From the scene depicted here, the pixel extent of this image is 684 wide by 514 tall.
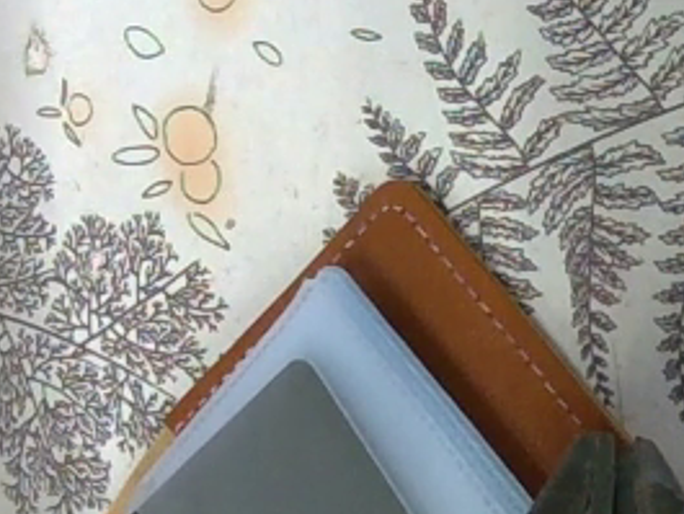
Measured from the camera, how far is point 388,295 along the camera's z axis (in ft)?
0.549

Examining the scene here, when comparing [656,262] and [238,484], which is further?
[238,484]

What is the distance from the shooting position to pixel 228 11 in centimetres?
18.8

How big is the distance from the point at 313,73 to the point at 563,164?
1.76 inches

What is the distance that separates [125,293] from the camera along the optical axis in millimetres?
204

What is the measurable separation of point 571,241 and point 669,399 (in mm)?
26

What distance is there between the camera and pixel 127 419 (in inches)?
8.06

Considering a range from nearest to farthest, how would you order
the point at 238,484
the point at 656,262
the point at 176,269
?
the point at 656,262
the point at 238,484
the point at 176,269

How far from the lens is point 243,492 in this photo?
0.557 feet

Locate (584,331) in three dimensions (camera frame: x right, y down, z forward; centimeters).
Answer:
(3.4, 1.0, 15.3)

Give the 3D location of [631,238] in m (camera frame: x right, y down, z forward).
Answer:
(0.039, -0.003, 0.148)

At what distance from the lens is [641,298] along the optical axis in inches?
5.81

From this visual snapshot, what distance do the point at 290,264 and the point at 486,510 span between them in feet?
0.173

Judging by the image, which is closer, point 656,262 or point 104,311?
point 656,262

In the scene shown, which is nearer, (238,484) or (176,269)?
(238,484)

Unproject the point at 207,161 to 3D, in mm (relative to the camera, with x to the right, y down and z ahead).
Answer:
(-20, -15, 192)

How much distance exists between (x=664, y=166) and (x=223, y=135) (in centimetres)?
7.5

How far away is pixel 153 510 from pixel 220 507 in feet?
0.037

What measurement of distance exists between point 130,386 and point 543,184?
85 millimetres

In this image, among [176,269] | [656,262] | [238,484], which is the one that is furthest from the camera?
[176,269]

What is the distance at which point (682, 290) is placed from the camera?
144mm

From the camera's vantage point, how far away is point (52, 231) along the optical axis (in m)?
0.213

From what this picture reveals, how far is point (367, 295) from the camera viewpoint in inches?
6.66
